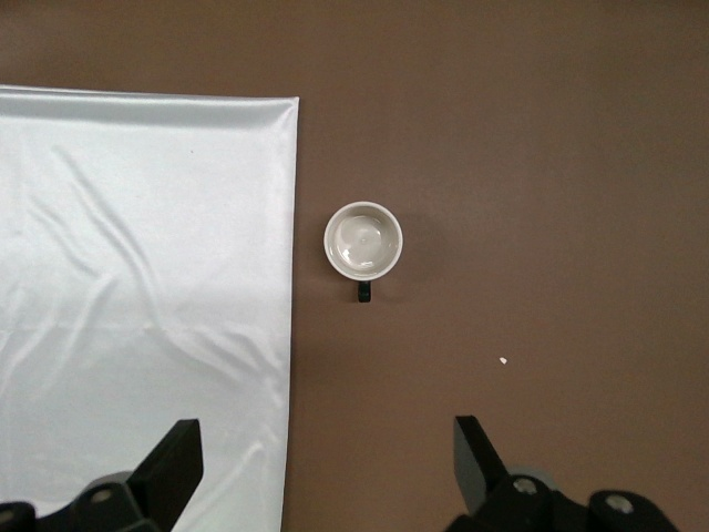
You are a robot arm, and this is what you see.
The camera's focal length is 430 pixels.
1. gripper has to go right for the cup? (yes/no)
Yes.
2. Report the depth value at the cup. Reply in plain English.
The distance between the lens and the cup is 0.594 m.
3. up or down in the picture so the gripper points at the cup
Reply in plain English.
In the wrist camera frame, the gripper points at the cup by going up.
